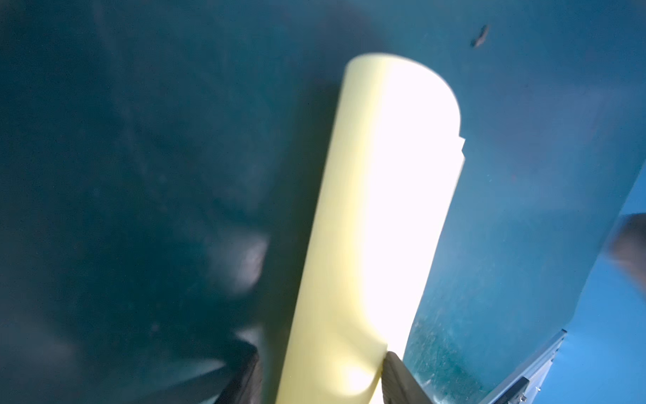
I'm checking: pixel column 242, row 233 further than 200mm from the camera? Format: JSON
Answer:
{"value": false}
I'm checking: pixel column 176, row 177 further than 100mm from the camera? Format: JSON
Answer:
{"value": false}
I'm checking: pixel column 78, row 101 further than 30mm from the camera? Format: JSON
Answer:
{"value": true}
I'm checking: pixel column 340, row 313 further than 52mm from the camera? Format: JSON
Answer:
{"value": true}
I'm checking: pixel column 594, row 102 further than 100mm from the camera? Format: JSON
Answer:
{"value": true}
